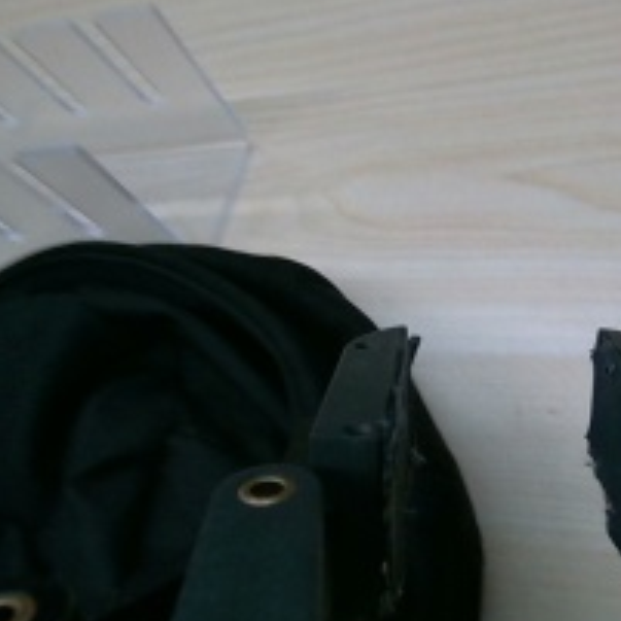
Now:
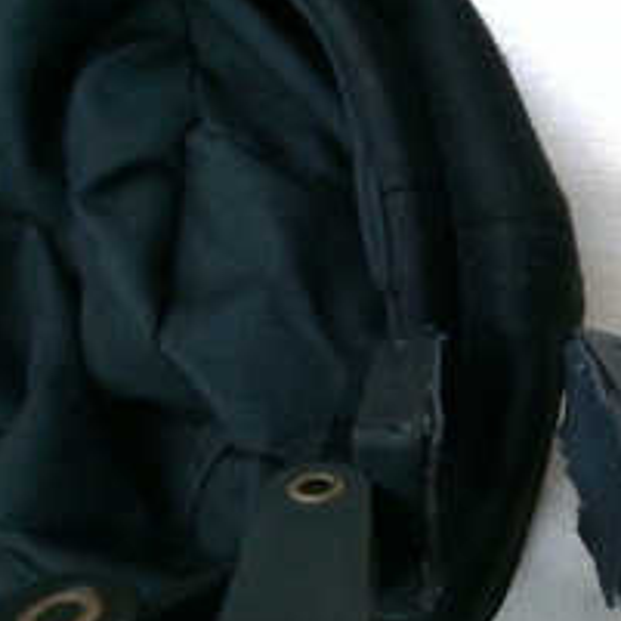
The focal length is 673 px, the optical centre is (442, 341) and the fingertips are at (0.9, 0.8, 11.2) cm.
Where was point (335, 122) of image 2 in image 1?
[282, 418]
